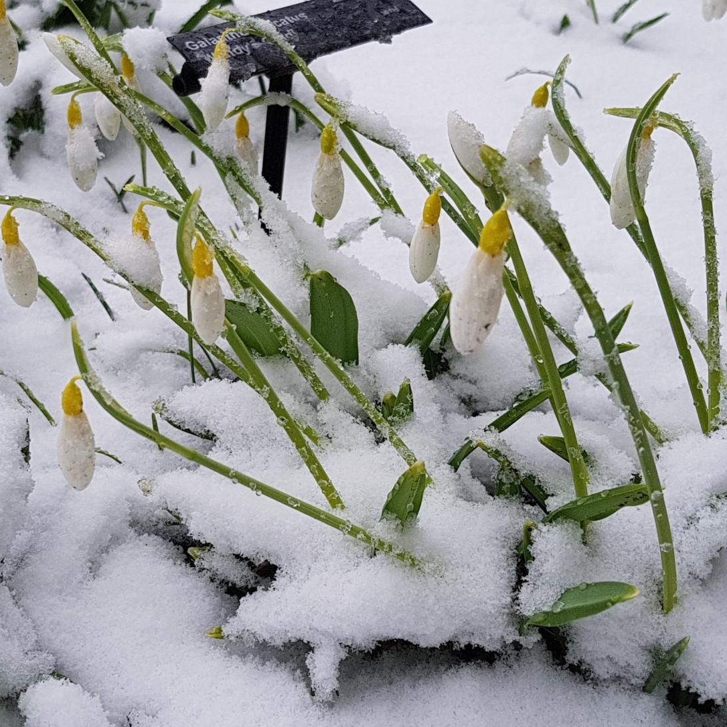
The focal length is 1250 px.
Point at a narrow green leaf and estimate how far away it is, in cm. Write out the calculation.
Location: (582, 603)
Edges: (523, 623), (636, 588)
Size in the image = sqrt((636 - 523)^2 + (623 - 588)^2) = 118 px
Actual size: about 3.1 cm
Depth = focal length * actual size / size in the image = 1250 * 3.1 / 118 = 32.8 cm
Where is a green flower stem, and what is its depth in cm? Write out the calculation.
Location: (618, 386)
Edges: (549, 211), (676, 598)
Size in the image = sqrt((676 - 549)^2 + (598 - 211)^2) = 407 px
Actual size: about 9.8 cm
Depth = focal length * actual size / size in the image = 1250 * 9.8 / 407 = 30.1 cm
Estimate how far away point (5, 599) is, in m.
0.38
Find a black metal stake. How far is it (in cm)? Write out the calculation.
Location: (276, 136)
Edges: (272, 191), (281, 75)
Size in the image = sqrt((281 - 272)^2 + (191 - 75)^2) = 116 px
Actual size: about 4.8 cm
Depth = focal length * actual size / size in the image = 1250 * 4.8 / 116 = 51.7 cm
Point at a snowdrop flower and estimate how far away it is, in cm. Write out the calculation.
Location: (480, 288)
Edges: (462, 354), (503, 209)
Size in the image = sqrt((503 - 462)^2 + (354 - 209)^2) = 151 px
Actual size: about 3.4 cm
Depth = focal length * actual size / size in the image = 1250 * 3.4 / 151 = 28.1 cm
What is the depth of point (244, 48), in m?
0.46
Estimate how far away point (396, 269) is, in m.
0.56
